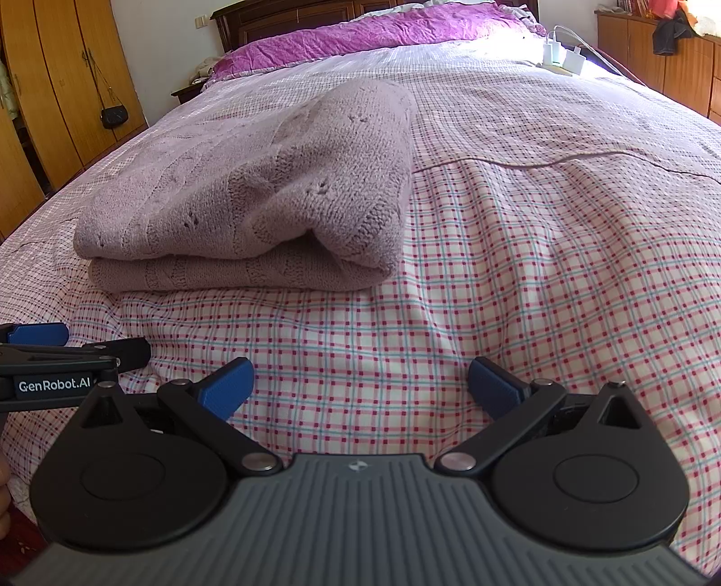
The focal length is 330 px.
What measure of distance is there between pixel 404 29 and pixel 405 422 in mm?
1707

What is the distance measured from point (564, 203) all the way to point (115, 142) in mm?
2718

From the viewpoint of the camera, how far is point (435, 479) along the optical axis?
5.3 cm

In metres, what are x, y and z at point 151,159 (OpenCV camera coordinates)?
(-0.162, -0.097, 0.212)

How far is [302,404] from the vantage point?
144 millimetres

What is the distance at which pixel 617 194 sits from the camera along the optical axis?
0.157 metres

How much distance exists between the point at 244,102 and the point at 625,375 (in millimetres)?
765

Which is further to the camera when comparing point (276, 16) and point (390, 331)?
point (276, 16)

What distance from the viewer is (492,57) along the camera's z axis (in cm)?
77.5

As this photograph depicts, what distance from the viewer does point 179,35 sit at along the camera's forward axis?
1.667m

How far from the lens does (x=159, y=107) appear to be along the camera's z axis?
2.062m

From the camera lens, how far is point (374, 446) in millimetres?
133

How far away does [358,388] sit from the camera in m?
0.146

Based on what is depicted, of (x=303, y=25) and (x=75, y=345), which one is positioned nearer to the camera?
(x=75, y=345)

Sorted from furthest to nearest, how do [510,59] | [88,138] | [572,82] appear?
1. [88,138]
2. [510,59]
3. [572,82]

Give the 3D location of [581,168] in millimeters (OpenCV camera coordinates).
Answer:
(159, -83, 193)

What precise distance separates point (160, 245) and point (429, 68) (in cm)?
66.2

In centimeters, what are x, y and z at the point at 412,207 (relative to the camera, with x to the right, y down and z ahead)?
(3.3, -4.9, 20.8)

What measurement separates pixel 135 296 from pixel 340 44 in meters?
1.548

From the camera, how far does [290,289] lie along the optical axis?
17.7cm

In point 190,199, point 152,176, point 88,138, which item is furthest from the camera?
point 88,138
